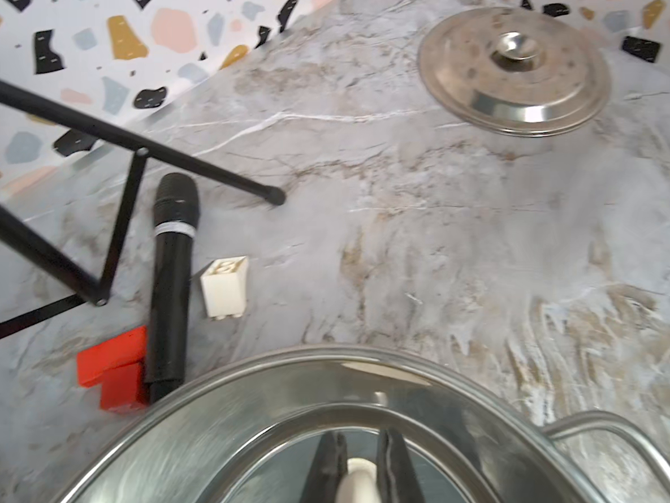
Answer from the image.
Using depth, how far is point <26, 255> from point <563, 7>? (Unit: cm) Format: JSON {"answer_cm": 78}
what depth is point <563, 7> at
(Unit: cm) Format: JSON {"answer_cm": 59}
Depth of point <322, 181> from the viewer? (Unit: cm) Format: JSON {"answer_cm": 44}
If you stretched a string from point <302, 15> straight to point <322, 181>, how long would it be? (Unit: cm) Format: JSON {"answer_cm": 34}
camera to point <302, 15> distance pls
(Unit: cm) Format: JSON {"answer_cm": 62}
What's the z-distance of point <226, 241> from the camera? (Unit: cm) Format: JSON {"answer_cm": 42}
Work out how far point <90, 420> is from the camera's viewpoint. (Unit: cm) Format: JSON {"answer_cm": 34}
Tell me if point <269, 0> is beyond 29 cm from the camera. Format: JSON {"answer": true}
